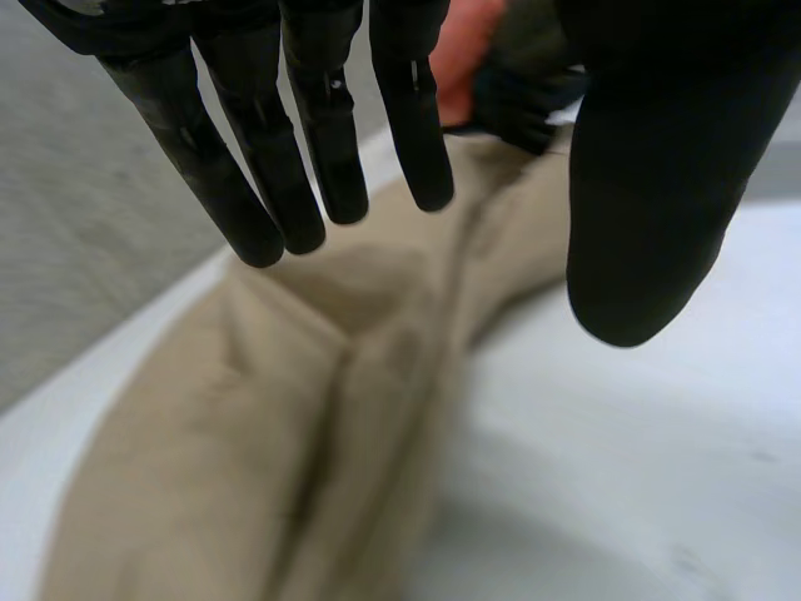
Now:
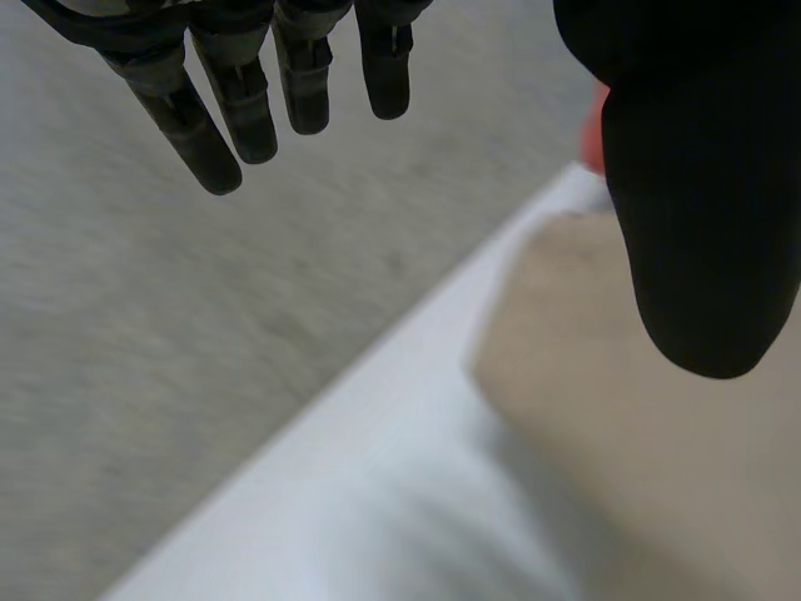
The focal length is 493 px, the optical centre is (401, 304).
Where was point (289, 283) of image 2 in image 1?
[108, 194]
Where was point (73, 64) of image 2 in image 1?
out of view
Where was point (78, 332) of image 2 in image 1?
out of view
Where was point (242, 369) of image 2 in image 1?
[54, 277]
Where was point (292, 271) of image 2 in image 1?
[110, 181]
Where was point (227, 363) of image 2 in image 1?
[35, 269]
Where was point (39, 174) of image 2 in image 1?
out of view
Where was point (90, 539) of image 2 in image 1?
out of view
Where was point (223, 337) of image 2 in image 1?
[30, 242]
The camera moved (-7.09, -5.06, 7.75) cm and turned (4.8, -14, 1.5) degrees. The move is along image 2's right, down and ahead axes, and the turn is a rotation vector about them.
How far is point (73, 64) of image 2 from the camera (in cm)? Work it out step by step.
Match in image 1: out of view, so can't triangulate
Depth by eye ≈ 49.9 cm
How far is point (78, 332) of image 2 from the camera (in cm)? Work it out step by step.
Match in image 1: out of view, so can't triangulate
Depth by eye ≈ 50.6 cm
